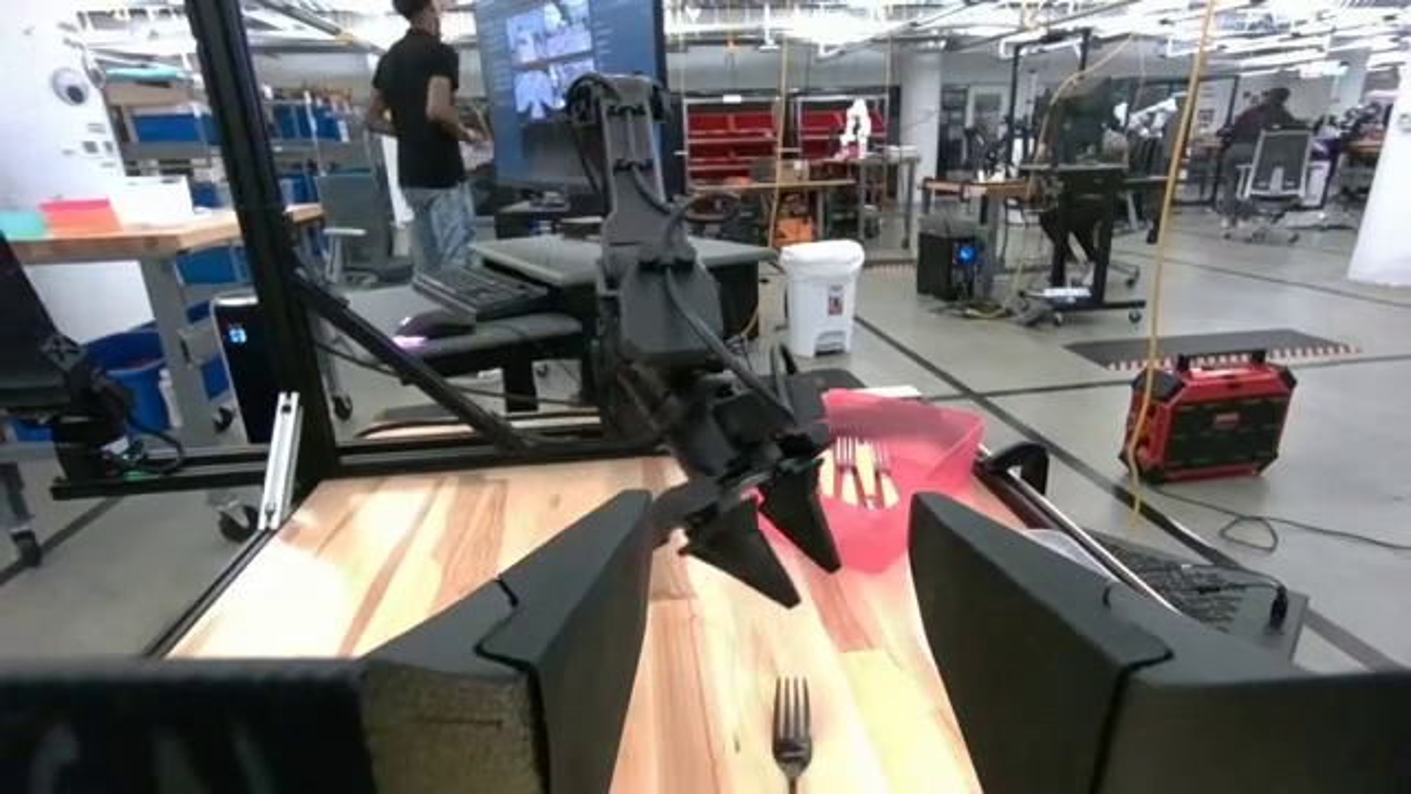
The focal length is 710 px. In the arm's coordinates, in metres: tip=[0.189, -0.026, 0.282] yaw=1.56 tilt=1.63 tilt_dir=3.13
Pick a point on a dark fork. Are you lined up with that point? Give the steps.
Dark fork: pixel (790, 687)
Where the gripper would land if it went straight down: below the picture
Error right in the picture ≈ 0.032 m
Error up in the picture ≈ 0.305 m
Picture right, in the arm's axes = (cos(yaw), sin(yaw)) = (cos(1.56), sin(1.56)) = (0.011, 1.000)
Picture up, in the arm's axes = (-sin(yaw), cos(yaw)) = (-1.000, 0.011)
Move = error right * picture right + error up * picture up = 0.032 * (0.011, 1.000) + 0.305 * (-1.000, 0.011) = (-0.305, 0.035) m
New position = tip + move = (0.189, -0.026) + (-0.305, 0.035) = (-0.116, 0.009) m
Distance to move = sqrt((-0.305)^2 + 0.035^2) = 0.307 m
Lined up (within 0.02 m)? 0.307 >= 0.02, so no
